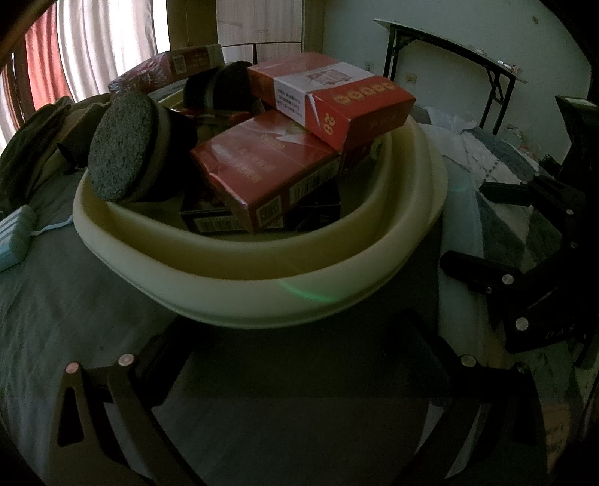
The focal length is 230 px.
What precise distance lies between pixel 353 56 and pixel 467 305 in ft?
6.73

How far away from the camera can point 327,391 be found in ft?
0.39

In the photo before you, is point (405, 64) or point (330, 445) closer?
point (330, 445)

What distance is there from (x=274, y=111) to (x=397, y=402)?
20.2 cm

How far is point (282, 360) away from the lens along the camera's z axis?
0.418ft

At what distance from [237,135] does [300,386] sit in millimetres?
154

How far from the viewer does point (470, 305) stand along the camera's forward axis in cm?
14.2

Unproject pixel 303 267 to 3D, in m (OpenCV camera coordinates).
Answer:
(0.003, 0.009, 0.106)

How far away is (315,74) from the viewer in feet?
0.37

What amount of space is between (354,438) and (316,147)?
6.66 inches

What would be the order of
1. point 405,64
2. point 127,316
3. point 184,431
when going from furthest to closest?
point 405,64
point 127,316
point 184,431

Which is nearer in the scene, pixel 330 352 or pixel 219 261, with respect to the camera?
pixel 219 261

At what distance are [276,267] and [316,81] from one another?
0.11 meters

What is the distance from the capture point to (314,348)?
0.436 ft

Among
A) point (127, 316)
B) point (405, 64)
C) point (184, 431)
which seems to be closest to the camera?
point (184, 431)

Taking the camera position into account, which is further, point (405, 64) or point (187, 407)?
point (405, 64)

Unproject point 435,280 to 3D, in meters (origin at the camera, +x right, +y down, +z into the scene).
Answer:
(0.112, 0.027, 0.163)

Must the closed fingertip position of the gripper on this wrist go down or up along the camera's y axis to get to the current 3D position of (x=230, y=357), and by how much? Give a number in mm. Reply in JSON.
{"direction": "down", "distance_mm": 33}

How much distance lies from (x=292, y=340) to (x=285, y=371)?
0.02 meters

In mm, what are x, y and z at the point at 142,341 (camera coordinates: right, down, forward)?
(-105, 65, 124)

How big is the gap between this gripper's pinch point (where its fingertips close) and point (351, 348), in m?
0.04

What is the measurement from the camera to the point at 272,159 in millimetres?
117

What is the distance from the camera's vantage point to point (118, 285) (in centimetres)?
14.5

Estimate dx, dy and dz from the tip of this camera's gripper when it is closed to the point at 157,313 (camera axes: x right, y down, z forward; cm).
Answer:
(-9.7, 1.2, 0.7)

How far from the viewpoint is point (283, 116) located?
13.3 cm

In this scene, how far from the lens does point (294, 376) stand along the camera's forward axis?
12.2 cm

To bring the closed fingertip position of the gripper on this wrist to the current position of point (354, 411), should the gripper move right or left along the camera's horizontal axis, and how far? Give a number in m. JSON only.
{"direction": "right", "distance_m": 0.034}
